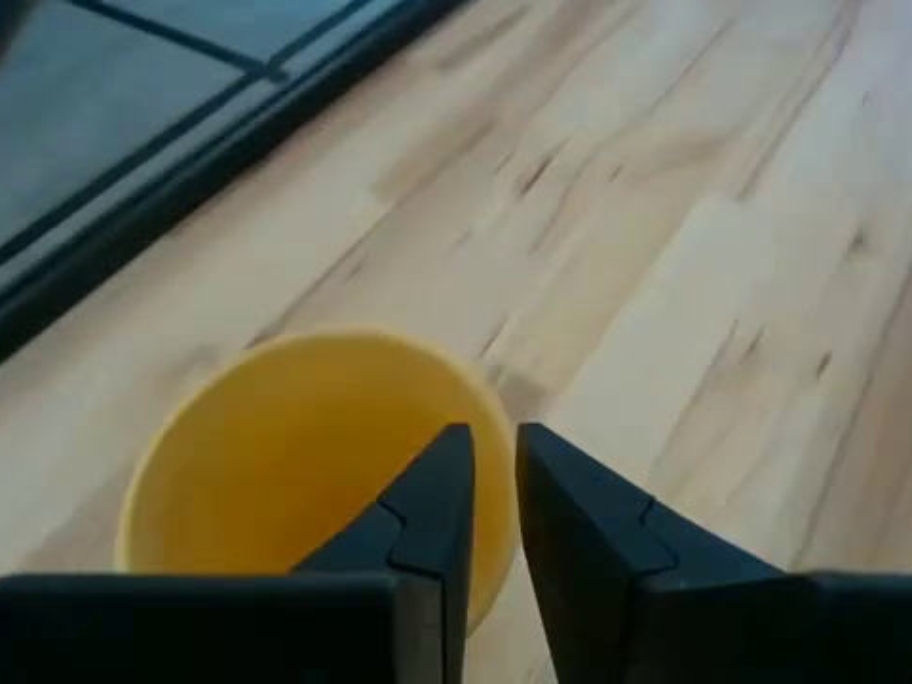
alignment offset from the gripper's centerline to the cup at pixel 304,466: Left by 4.5 cm, then down by 2.7 cm
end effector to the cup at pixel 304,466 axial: 4.2 cm
